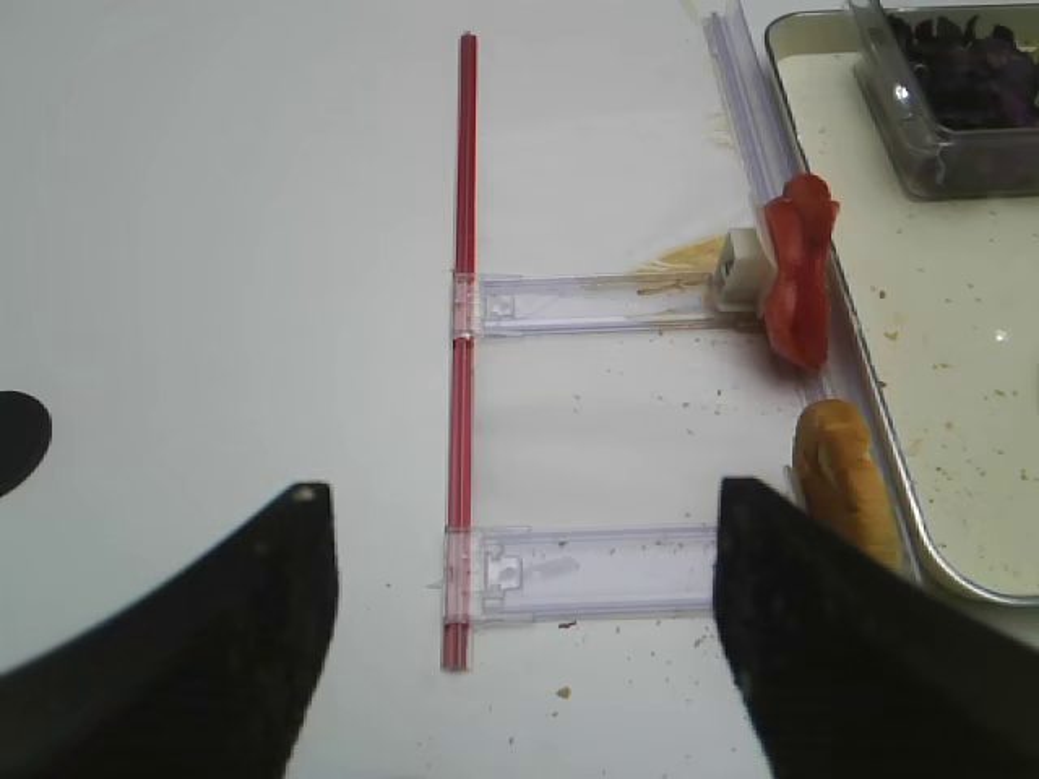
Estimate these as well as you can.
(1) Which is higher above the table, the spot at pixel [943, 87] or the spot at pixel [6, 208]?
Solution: the spot at pixel [943, 87]
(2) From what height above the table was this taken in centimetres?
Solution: 32.8 centimetres
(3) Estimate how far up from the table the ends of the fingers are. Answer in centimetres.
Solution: 21.1 centimetres
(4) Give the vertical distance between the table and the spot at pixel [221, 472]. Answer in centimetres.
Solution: 0.0 centimetres
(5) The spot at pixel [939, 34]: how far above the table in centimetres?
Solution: 2.0 centimetres
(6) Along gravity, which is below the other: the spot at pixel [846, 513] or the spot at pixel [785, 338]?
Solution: the spot at pixel [785, 338]
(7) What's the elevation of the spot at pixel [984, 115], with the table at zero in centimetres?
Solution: 2.1 centimetres
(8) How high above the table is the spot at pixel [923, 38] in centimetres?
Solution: 2.0 centimetres
